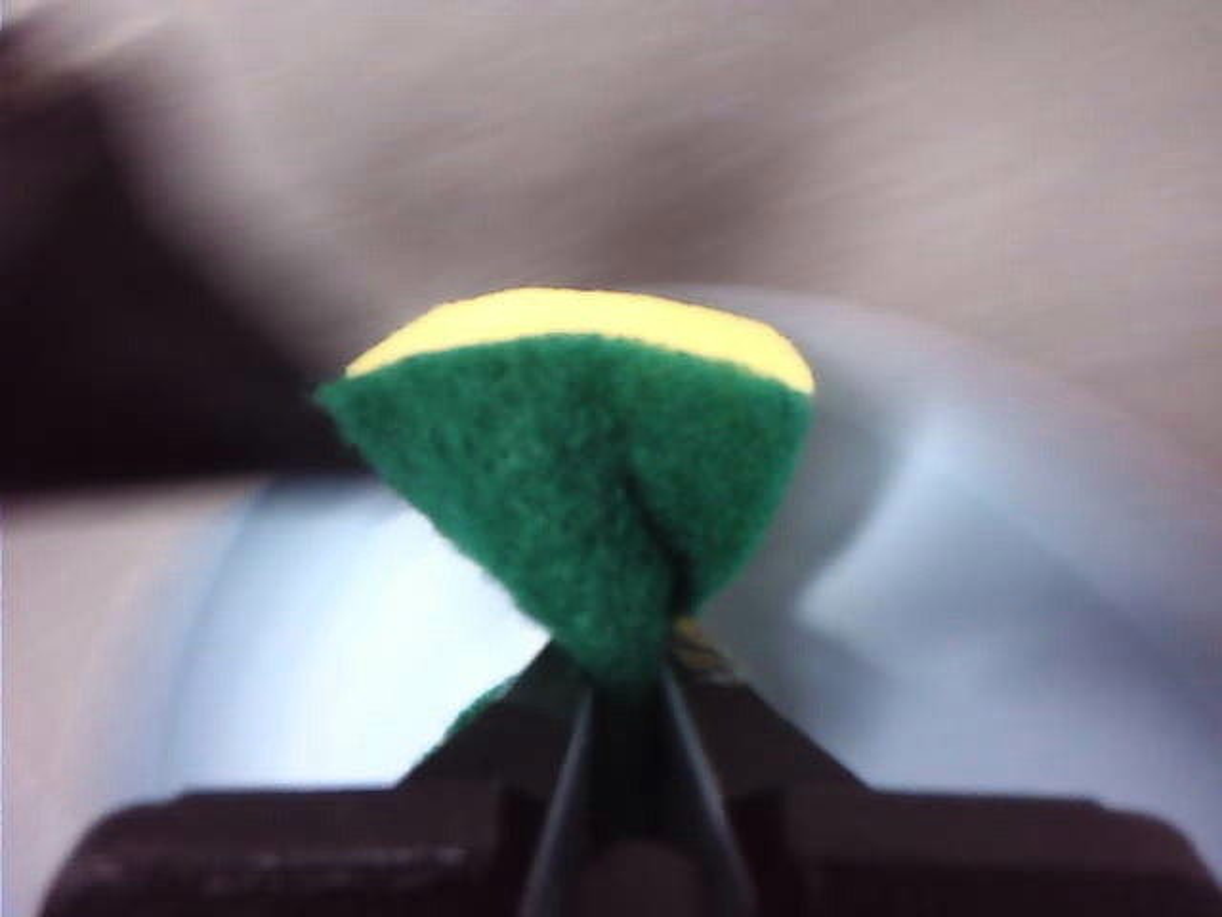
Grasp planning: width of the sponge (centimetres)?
I'd estimate 5.0 cm.
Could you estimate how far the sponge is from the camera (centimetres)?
10.3 cm.
